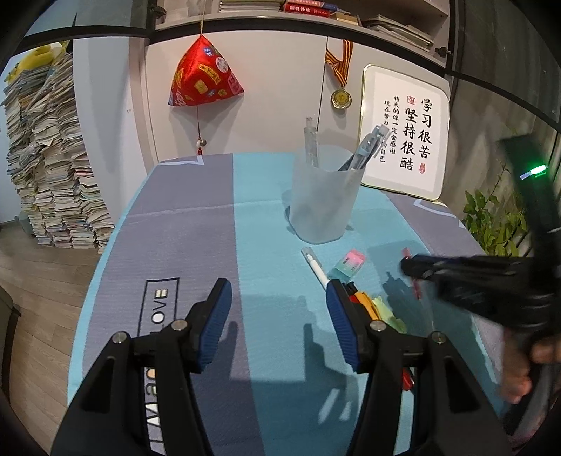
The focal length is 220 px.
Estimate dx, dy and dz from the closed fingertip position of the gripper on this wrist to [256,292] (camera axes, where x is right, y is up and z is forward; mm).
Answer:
(-24, -25, 64)

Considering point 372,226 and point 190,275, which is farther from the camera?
point 372,226

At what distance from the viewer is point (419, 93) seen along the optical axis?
28.8 cm

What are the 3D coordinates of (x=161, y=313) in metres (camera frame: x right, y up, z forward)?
(-0.111, -0.078, 0.165)

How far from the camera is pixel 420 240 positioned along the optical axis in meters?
0.263

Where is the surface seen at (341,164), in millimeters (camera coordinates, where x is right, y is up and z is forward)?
(68, 73, 230)

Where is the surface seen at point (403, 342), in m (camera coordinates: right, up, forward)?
(0.045, -0.043, 0.063)

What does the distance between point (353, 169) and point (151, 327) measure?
0.790ft

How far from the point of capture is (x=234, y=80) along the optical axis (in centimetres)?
44.2

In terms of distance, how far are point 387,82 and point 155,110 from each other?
0.608 m

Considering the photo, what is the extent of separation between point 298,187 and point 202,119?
1.613 ft

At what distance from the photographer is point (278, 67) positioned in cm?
46.9

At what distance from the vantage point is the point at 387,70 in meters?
0.285

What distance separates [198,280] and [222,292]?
0.112 m

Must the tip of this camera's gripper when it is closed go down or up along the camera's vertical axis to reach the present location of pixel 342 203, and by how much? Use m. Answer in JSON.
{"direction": "up", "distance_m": 0.061}

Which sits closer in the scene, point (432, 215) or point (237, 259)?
point (237, 259)

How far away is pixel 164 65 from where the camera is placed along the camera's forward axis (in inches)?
15.75

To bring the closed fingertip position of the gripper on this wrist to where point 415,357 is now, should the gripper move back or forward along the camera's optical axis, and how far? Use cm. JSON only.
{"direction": "back", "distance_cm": 7.3}

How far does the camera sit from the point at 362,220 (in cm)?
28.6

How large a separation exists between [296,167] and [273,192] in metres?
0.111

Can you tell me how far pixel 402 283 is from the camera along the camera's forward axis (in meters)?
0.207

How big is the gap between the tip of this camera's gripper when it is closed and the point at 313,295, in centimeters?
7.8

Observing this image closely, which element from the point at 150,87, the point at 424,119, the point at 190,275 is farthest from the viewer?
the point at 150,87

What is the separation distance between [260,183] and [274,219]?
0.292ft

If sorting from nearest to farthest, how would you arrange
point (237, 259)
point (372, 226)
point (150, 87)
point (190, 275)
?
point (190, 275) < point (237, 259) < point (372, 226) < point (150, 87)

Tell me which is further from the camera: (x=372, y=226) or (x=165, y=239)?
(x=372, y=226)

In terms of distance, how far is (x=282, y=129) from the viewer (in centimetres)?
60.2
